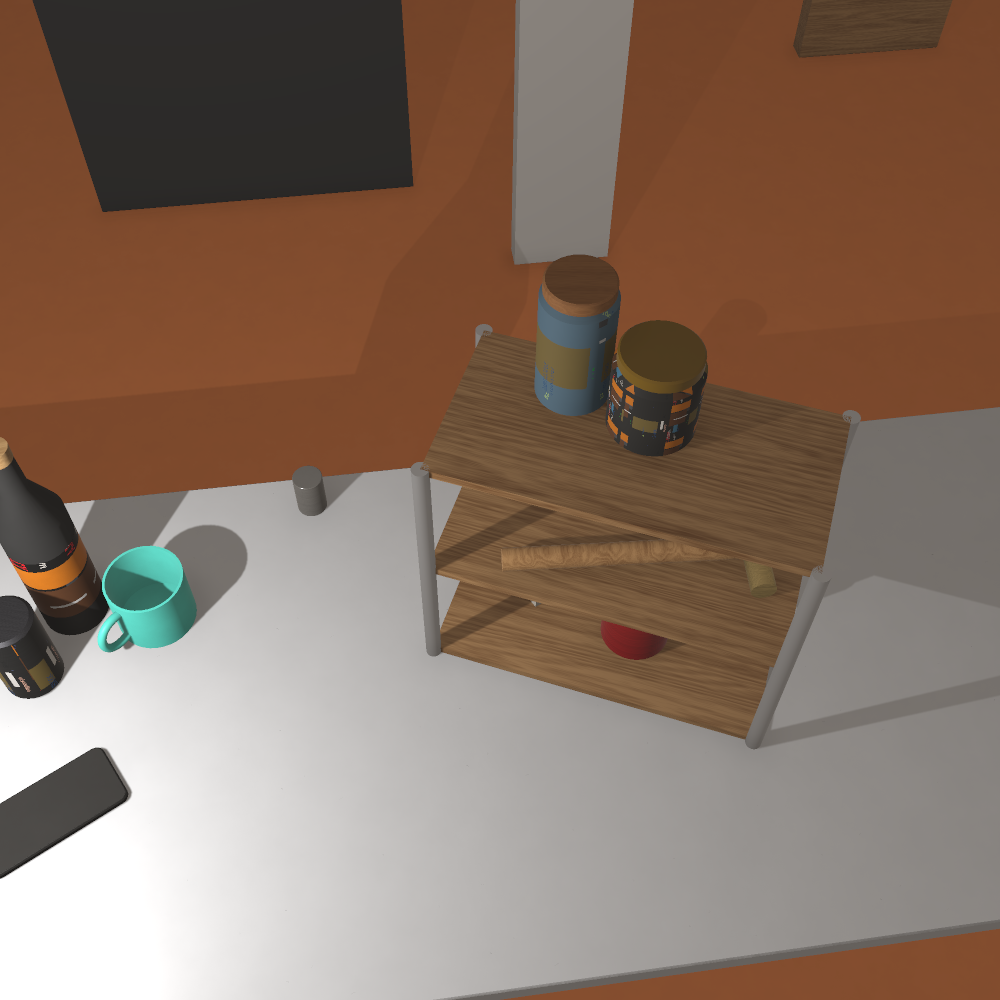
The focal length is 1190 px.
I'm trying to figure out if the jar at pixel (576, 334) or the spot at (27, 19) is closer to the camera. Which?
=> The jar at pixel (576, 334).
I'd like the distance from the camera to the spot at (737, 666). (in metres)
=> About 1.37 metres.
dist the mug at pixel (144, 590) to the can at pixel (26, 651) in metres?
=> About 0.18 metres.
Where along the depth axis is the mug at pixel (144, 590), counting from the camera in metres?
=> About 1.43 metres.
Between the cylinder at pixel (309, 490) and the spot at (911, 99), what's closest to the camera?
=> The cylinder at pixel (309, 490).
